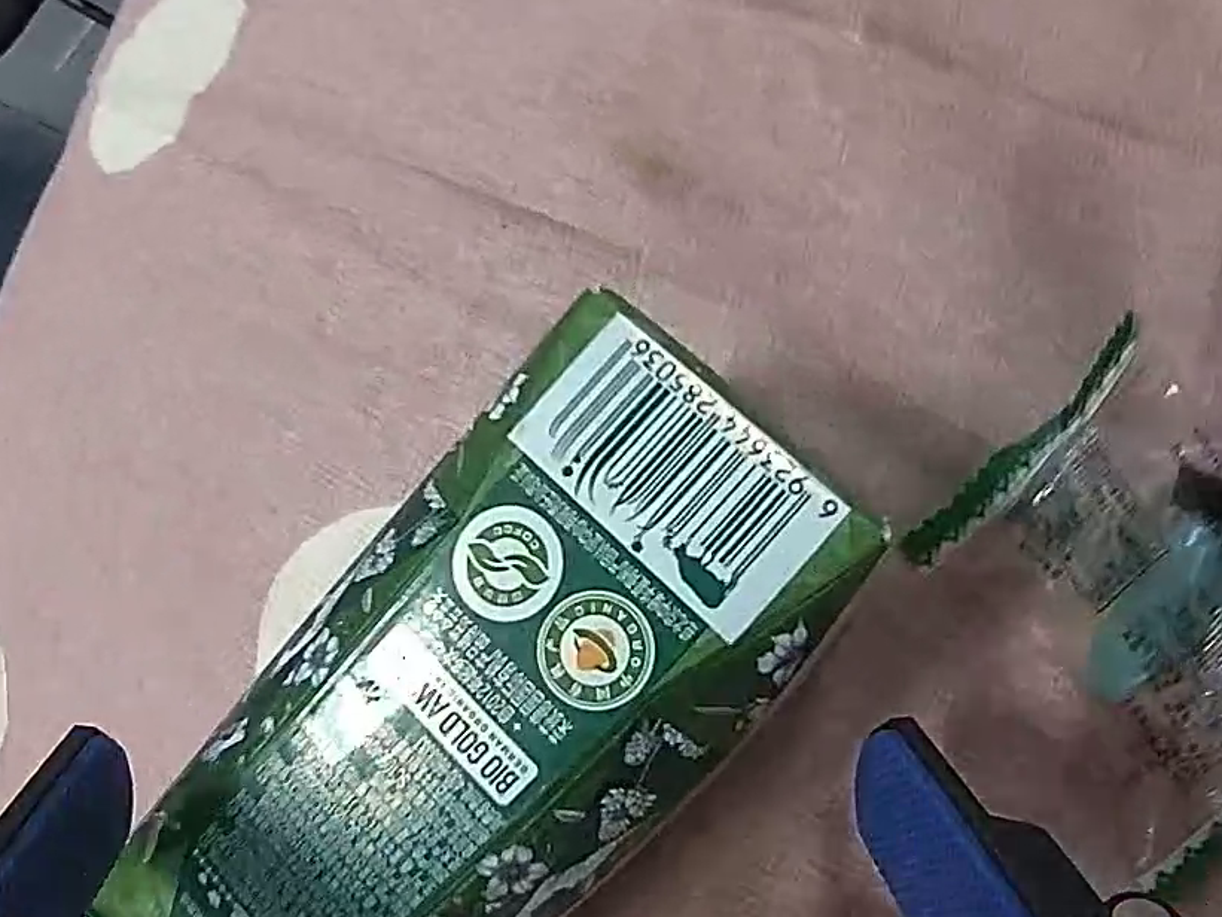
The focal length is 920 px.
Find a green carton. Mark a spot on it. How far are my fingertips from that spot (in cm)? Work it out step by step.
Where the fingertips would meet: pixel (494, 714), depth: about 13.1 cm
Green carton: pixel (561, 634), depth: about 9.4 cm
Ahead = object depth - fingertip depth = 9.4 - 13.1 = -3.7 cm
Right of the fingertips: about 0.7 cm
Down from the fingertips: about -1.8 cm
Straight-line distance = sqrt(ahead^2 + right^2 + down^2) = sqrt((-3.7)^2 + 0.7^2 + (-1.8)^2) = 4.2 cm
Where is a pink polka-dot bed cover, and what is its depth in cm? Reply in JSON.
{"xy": [901, 3], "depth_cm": 12.9}
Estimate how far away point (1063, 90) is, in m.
0.120
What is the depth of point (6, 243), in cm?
73.6
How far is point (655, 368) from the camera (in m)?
0.096
